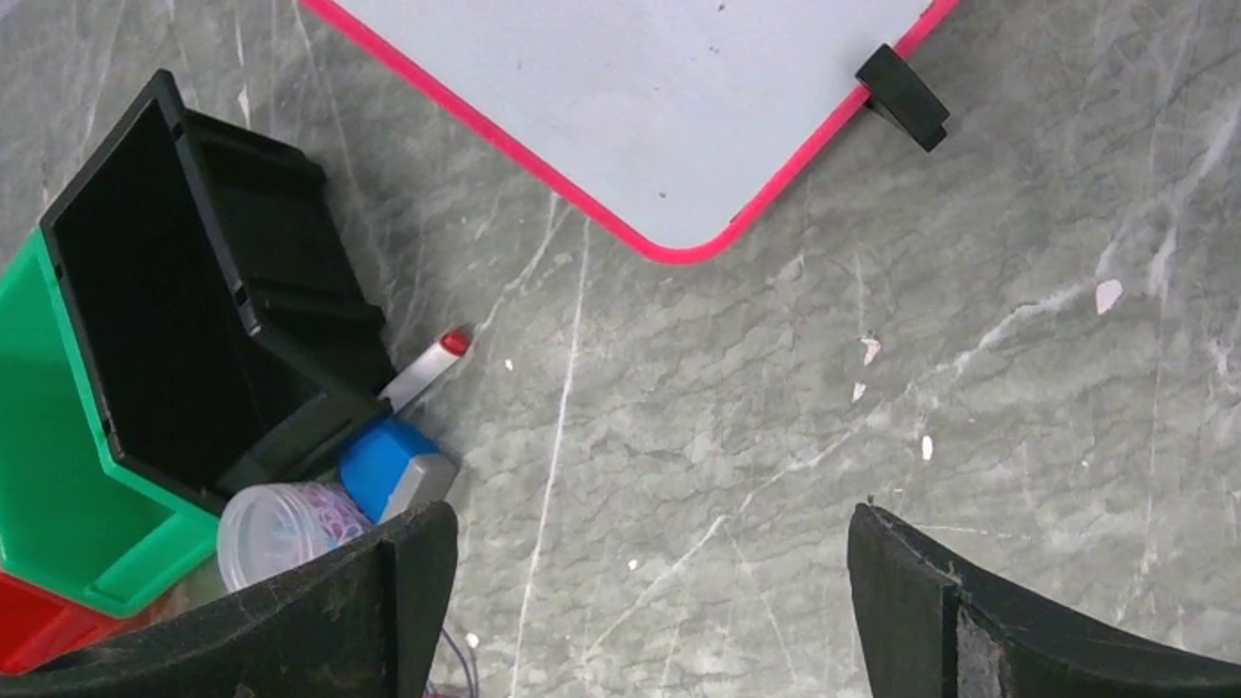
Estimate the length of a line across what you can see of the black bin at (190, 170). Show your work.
Real size ≈ 13.2 cm
Edges: (77, 334), (337, 234)
Size in pixels = √((337 - 77)² + (334 - 234)²) = 279 px
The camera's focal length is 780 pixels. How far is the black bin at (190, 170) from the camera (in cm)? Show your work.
Distance from the camera = focal length × real size / size in pixels = 780 × 13.2 / 279 = 36.9 cm
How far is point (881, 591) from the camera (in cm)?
12.3
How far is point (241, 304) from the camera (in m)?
0.321
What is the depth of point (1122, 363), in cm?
24.6
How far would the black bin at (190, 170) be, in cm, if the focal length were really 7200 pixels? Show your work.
Distance from the camera = focal length × real size / size in pixels = 7200 × 13.2 / 279 = 340.6 cm
